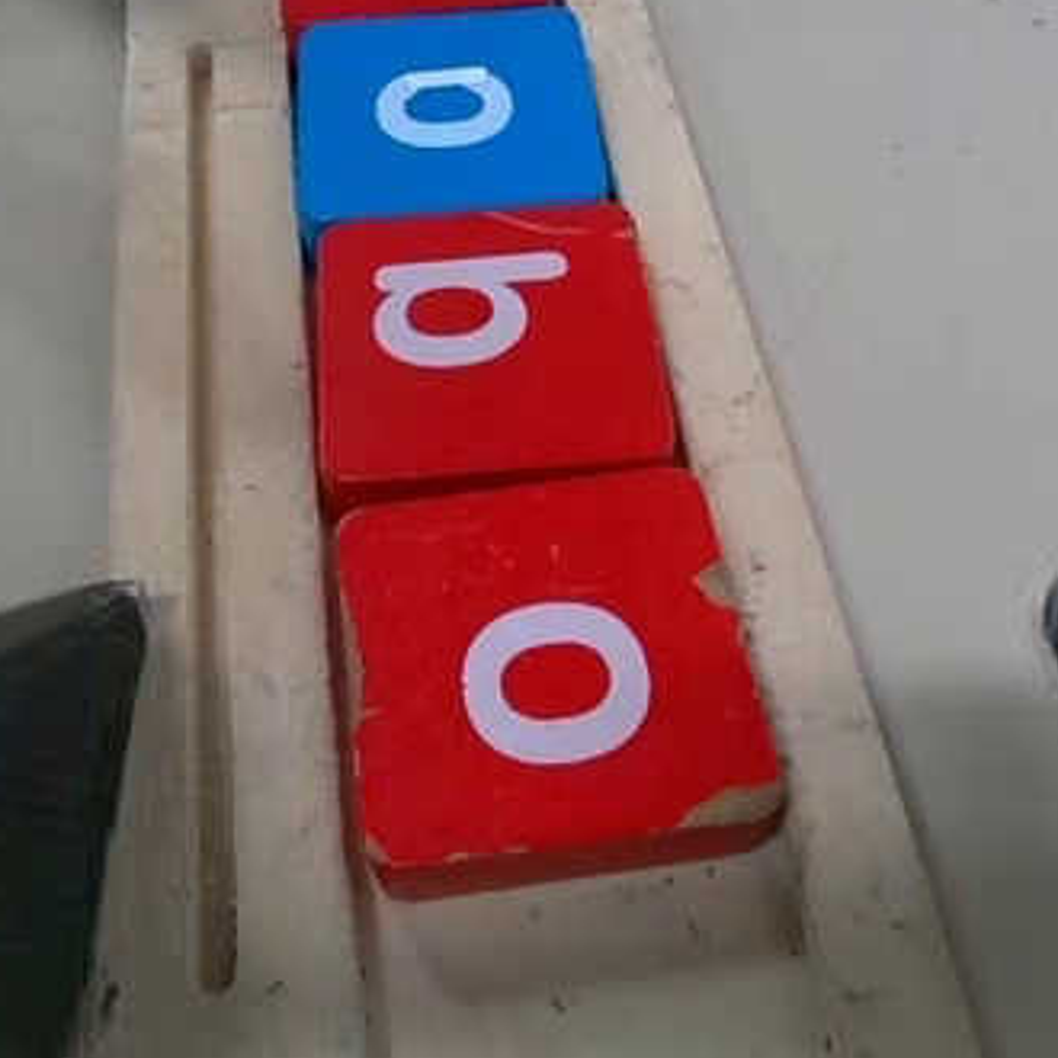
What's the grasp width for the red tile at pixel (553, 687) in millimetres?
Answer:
29 mm.
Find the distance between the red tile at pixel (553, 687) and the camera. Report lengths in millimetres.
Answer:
91 mm.
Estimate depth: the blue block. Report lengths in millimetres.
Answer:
129 mm.
